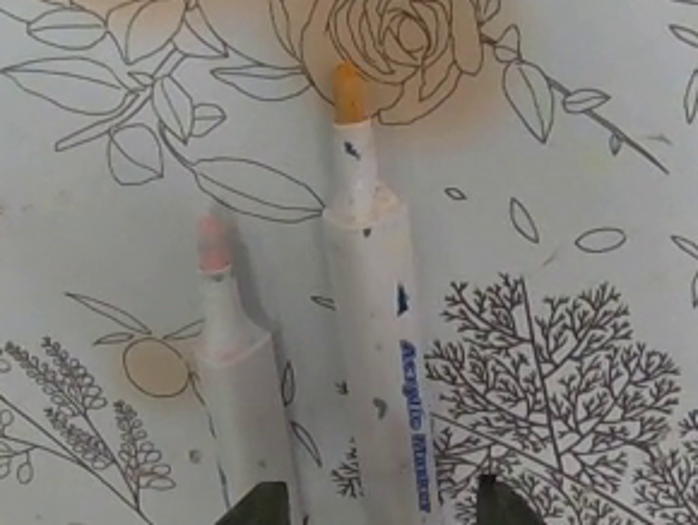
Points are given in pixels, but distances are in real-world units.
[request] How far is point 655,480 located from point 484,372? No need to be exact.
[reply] ~4cm
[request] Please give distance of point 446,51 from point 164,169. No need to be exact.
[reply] ~4cm
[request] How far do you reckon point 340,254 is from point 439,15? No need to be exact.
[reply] About 4cm apart.
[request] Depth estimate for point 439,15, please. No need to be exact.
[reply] About 13cm.
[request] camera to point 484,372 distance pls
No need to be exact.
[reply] The camera is 15cm from point 484,372.
